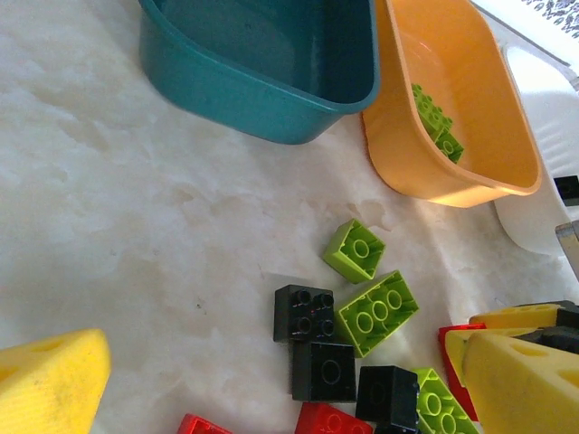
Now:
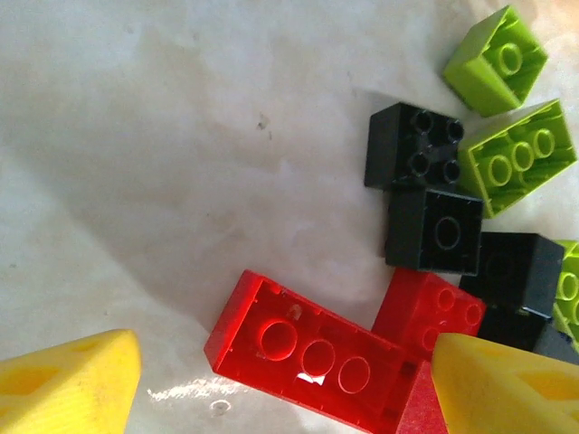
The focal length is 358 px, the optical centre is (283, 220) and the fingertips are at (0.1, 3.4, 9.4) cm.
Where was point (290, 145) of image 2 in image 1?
[219, 317]
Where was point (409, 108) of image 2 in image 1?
[296, 287]
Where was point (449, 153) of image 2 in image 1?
[324, 315]
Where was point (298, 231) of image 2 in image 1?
[227, 380]
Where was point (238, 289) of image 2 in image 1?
[180, 429]
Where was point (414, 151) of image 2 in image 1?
[300, 316]
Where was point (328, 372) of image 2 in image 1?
out of view
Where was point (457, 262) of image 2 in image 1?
[341, 393]
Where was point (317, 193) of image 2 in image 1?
[240, 350]
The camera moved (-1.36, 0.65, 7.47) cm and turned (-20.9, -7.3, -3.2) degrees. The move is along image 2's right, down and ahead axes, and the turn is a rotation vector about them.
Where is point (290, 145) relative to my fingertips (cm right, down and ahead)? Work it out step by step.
In image 1: (219, 317)
Lens distortion: small
With the camera's turn undone = (219, 317) rotated by (20.9, 7.3, 3.2) degrees = (265, 181)
Disparity in y = 181 − 145 = 36 px
Pixels from centre = 181 − 220 = -39 px
Depth = (focal length × move down − pixels from centre × move ahead) / disparity = (358 × 0.65 − (-39) × 7.47) / 36 = (232.7 − (-291.33)) / 36 = 524.03 / 36 = 14.6 cm
Right of the camera = (x − centre x) × depth / focal length = (290 − 283) × 14.6 / 358 = 0.3 cm
Down from the camera = (y − centre y) × depth / focal length = (145 − 220) × 14.6 / 358 = -3.1 cm
From the fingertips = (right, down, depth) − fingertips = (0.3, -3.1, 14.6) − (0.1, 3.4, 9.4) = (0.2, -6.5, 5.2) cm
Would the fingertips close on that exact spot? no
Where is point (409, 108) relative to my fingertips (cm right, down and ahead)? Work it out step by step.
In image 1: (296, 287)
Lens distortion: small
With the camera's turn undone = (296, 287) rotated by (20.9, 7.3, 3.2) degrees = (342, 157)
Disparity in x = 342 − 409 = -67 px
Pixels from centre = 342 − 283 = 59 px
Depth = (focal length × move right − pixels from centre × move ahead) / disparity = (358 × (-1.36) − 59 × 7.47) / (-67) = (-486.88 − 440.73) / (-67) = -927.61 / (-67) = 13.8 cm
Right of the camera = (x − centre x) × depth / focal length = (409 − 283) × 13.8 / 358 = 4.9 cm
Down from the camera = (y − centre y) × depth / focal length = (108 − 220) × 13.8 / 358 = -4.3 cm
From the fingertips = (right, down, depth) − fingertips = (4.9, -4.3, 13.8) − (0.1, 3.4, 9.4) = (4.8, -7.7, 4.4) cm
Would the fingertips close on that exact spot? no
